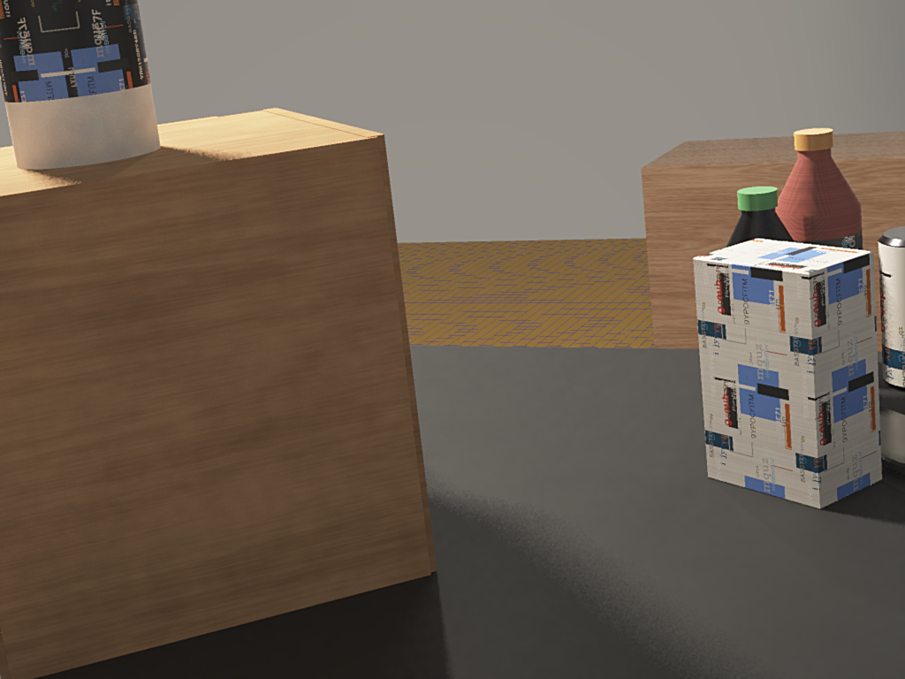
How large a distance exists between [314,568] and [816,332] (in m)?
0.345

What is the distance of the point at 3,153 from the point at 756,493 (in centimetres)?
55.4

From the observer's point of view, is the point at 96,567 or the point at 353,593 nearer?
the point at 96,567

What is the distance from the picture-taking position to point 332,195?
0.859 m

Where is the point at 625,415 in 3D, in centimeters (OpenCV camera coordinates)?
(13.8, 6.1, 119.0)

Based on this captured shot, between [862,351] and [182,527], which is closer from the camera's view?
[182,527]

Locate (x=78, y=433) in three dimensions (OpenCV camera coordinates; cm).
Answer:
(-20.9, 5.3, 83.3)

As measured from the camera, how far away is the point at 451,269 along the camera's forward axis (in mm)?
5778

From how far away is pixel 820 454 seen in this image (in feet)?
3.137

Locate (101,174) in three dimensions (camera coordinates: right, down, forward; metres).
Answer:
(-0.196, -0.092, 0.832)

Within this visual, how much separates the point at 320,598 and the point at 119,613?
0.396 feet

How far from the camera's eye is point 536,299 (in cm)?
515.7

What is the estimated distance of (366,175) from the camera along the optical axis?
863 millimetres

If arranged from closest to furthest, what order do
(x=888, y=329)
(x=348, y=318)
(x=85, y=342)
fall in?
(x=85, y=342) < (x=348, y=318) < (x=888, y=329)

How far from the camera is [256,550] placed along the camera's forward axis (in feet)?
2.907

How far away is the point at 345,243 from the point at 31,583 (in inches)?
10.32

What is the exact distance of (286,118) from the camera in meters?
1.013

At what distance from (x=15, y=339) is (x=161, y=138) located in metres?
0.221

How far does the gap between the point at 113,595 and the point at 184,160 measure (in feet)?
0.832

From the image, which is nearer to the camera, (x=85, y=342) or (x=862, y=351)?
(x=85, y=342)

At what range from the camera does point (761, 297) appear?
960mm

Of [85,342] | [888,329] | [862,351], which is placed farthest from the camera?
[888,329]

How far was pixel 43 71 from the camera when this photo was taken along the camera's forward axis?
0.868m
